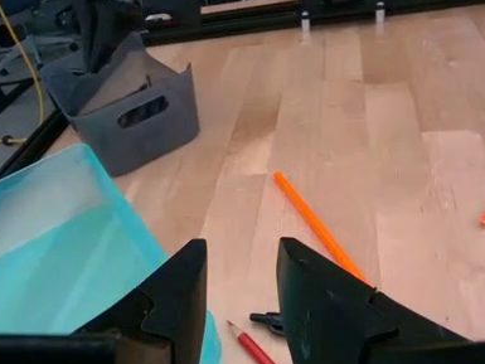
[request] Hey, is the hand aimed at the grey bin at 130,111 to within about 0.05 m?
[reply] No.
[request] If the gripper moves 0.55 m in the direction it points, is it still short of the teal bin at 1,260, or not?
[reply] No.
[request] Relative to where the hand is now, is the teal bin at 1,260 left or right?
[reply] Left.
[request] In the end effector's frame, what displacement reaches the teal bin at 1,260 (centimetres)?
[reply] Left: 20.4 cm, down: 13.9 cm and forward: 24.0 cm.
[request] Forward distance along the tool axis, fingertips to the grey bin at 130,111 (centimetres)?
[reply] 32.2 cm.
